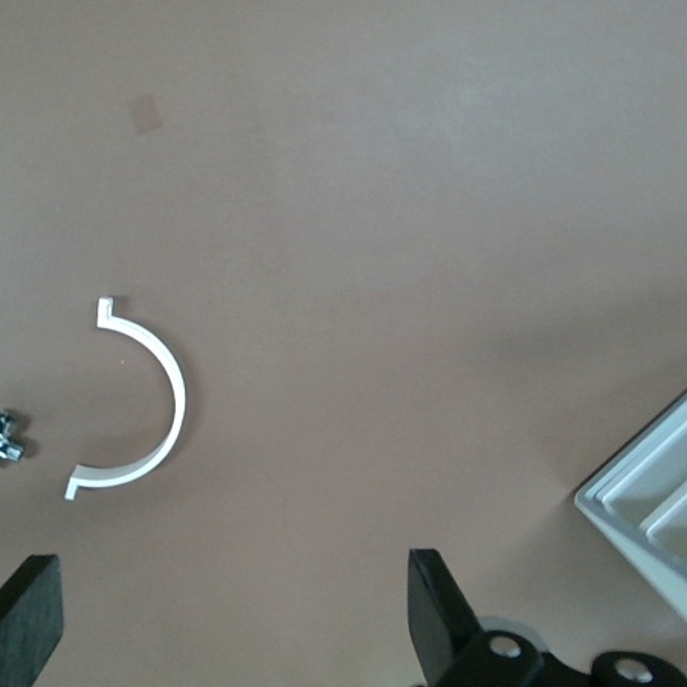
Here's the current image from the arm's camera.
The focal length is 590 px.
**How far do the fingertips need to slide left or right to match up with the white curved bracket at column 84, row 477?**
0.168m to the left

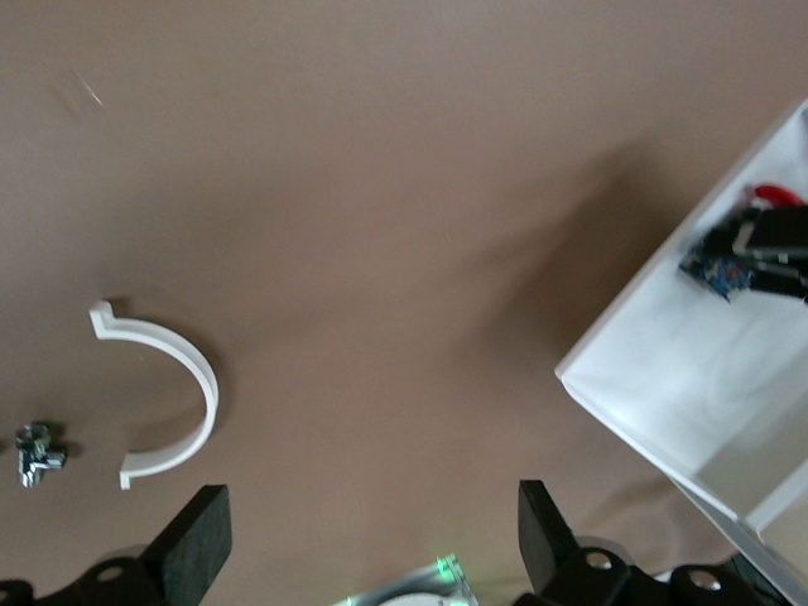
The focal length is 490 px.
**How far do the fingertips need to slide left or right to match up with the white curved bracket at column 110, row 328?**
0.245m to the left

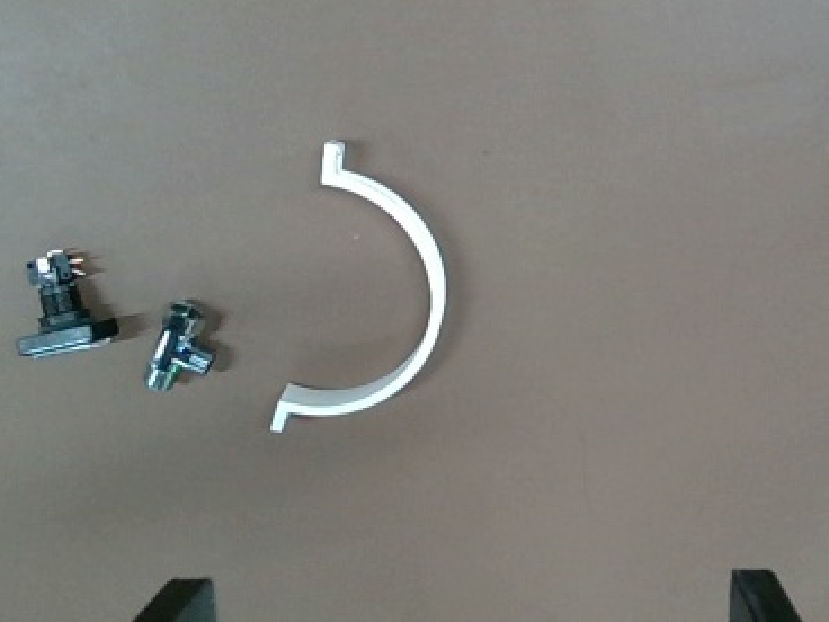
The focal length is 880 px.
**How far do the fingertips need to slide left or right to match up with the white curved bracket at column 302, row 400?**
0.140m to the left

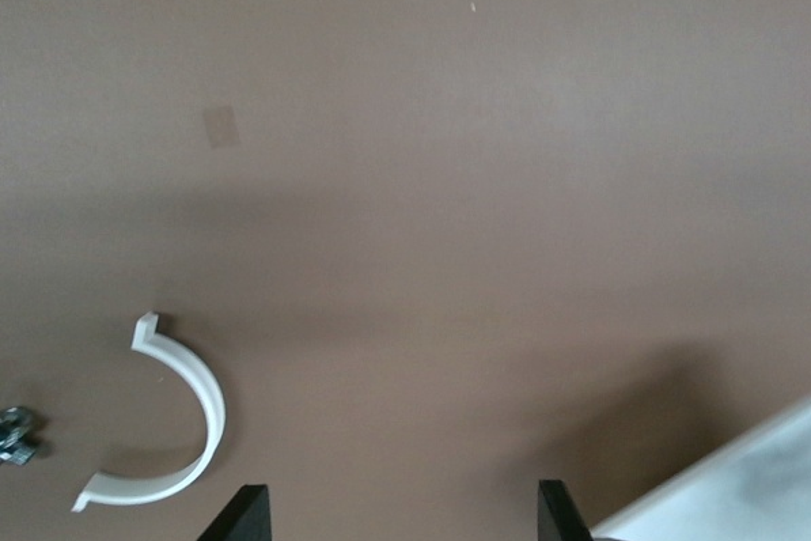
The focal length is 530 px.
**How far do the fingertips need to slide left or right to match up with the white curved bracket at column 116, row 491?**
0.280m to the left

